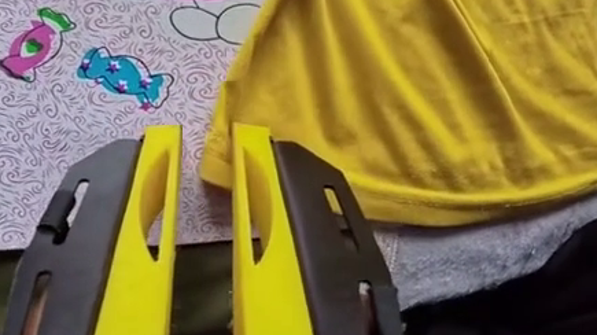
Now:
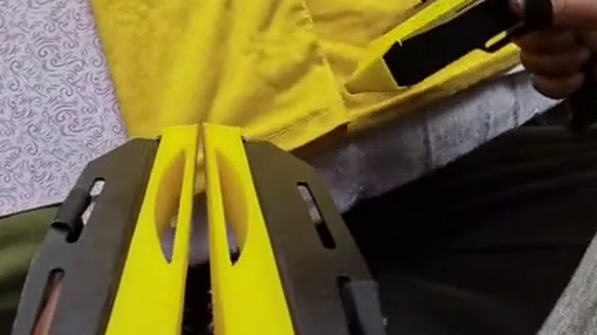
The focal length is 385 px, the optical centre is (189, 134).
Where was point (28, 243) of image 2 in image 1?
hidden
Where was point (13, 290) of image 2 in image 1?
hidden
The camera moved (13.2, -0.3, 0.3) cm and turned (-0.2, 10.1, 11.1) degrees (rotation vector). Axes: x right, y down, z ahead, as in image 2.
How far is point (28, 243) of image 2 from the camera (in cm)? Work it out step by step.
Match in image 1: hidden, so can't triangulate
Depth ≈ 19.5 cm
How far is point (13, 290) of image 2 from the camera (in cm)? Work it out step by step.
Match in image 1: hidden, so can't triangulate
Depth ≈ 19.5 cm
